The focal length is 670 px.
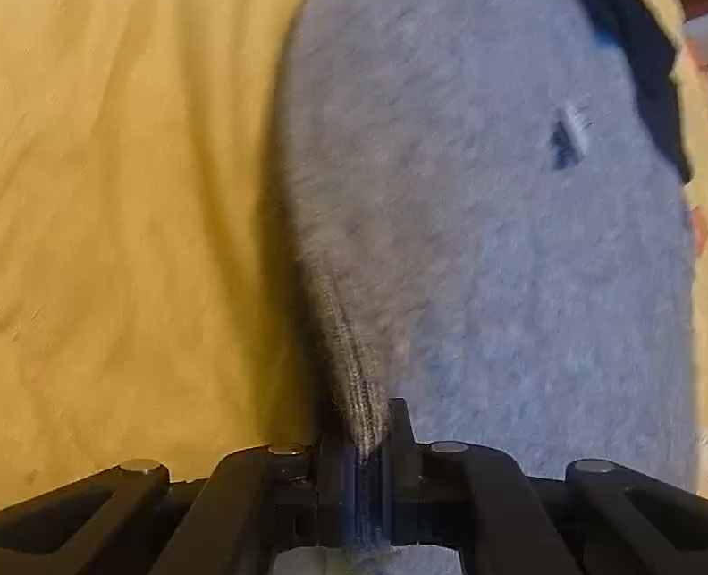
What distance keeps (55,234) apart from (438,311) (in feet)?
0.345

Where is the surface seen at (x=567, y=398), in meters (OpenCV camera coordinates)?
(0.077, 0.041, 0.233)

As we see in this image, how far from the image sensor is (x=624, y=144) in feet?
1.190

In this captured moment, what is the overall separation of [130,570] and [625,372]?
0.854 feet

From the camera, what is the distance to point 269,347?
143 mm

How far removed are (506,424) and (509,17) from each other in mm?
178

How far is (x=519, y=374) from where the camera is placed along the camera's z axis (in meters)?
0.210

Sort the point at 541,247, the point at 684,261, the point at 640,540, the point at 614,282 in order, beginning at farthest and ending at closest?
the point at 684,261
the point at 614,282
the point at 541,247
the point at 640,540

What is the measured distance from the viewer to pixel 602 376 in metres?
0.265

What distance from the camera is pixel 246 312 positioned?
140 millimetres

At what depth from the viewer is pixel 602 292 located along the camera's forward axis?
28.5cm

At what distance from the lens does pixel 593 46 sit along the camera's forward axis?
1.182ft

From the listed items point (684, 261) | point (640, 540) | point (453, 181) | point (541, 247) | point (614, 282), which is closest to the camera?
point (640, 540)

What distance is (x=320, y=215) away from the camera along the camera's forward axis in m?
0.152

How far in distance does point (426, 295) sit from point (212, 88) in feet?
0.255

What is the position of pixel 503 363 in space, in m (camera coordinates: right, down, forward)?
(0.046, 0.024, 0.204)

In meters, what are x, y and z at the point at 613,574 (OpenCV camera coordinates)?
(0.031, 0.035, 0.072)

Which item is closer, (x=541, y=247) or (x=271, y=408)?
(x=271, y=408)

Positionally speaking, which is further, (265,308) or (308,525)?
(265,308)

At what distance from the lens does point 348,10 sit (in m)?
0.183

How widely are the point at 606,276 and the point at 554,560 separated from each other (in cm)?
24.3

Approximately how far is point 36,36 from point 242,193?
56 mm

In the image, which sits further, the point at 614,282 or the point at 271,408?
the point at 614,282
